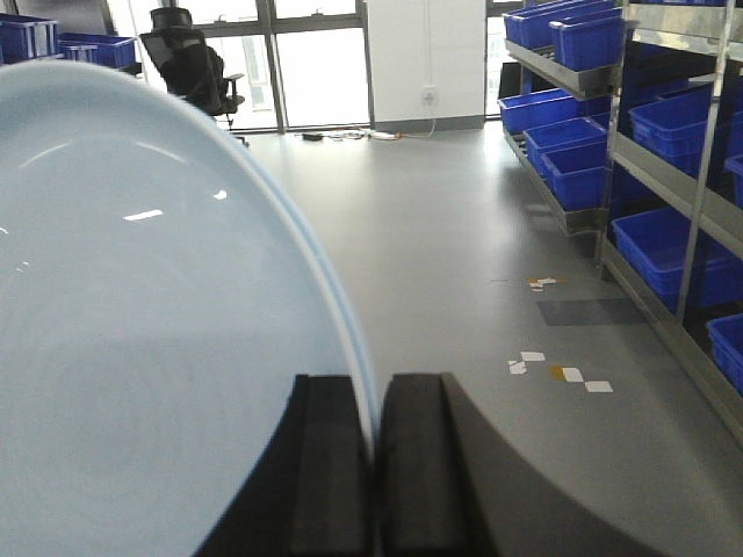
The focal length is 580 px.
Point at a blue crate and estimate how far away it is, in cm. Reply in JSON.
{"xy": [553, 132], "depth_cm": 303.5}
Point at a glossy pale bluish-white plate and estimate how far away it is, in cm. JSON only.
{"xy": [171, 295], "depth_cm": 14.8}
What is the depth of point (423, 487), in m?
0.083
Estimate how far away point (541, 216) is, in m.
2.905
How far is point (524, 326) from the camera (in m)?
2.014
